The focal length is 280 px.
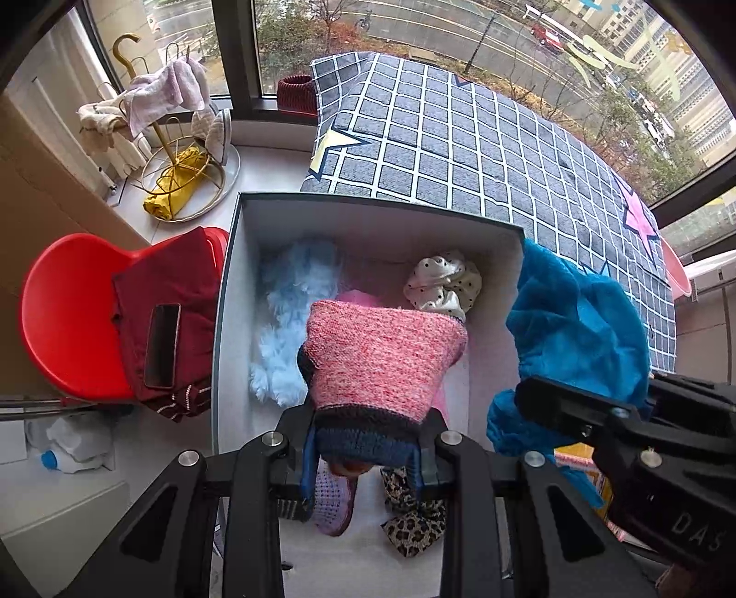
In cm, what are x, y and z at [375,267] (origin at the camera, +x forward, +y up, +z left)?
(25.0, 4.2, -1.2)

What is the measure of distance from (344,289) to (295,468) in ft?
0.528

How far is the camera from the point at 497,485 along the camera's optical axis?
0.062 meters

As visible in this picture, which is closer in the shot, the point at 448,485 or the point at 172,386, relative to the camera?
the point at 448,485

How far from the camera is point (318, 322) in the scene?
9.3cm

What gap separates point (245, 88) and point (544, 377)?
39.22 inches

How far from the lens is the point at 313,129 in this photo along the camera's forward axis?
0.781 m

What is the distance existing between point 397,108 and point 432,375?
37.1 cm

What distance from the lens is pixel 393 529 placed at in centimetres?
18.7

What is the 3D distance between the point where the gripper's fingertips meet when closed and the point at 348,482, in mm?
102

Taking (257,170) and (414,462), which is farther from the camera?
(257,170)

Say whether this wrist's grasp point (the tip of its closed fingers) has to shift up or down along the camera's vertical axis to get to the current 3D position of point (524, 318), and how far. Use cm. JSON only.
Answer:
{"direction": "up", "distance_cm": 3.3}

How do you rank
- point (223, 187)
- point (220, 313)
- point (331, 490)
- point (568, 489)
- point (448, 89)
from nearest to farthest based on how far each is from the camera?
point (568, 489)
point (220, 313)
point (331, 490)
point (448, 89)
point (223, 187)

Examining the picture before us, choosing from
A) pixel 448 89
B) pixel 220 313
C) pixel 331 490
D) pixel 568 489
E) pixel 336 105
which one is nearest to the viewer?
pixel 568 489

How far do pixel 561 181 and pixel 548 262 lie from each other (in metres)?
0.397

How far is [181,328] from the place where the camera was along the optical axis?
43.6 cm

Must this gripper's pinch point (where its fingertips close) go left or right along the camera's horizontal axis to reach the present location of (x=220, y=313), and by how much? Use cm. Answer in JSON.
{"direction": "left", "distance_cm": 7.5}

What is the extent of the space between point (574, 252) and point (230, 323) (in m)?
0.417

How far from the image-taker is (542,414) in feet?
0.277

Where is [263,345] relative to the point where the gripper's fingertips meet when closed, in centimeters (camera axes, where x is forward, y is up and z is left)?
(7.2, 1.1, 7.3)

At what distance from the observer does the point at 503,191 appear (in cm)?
30.4

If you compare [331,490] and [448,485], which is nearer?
[448,485]

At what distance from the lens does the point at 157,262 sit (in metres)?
0.453

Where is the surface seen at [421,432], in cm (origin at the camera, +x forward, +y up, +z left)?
(8.0, -3.6, -1.8)

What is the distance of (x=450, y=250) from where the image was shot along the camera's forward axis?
8.70 inches

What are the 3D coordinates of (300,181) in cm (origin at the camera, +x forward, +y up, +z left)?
(86.6, 44.9, 20.6)

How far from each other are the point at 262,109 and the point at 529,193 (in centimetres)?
84.7
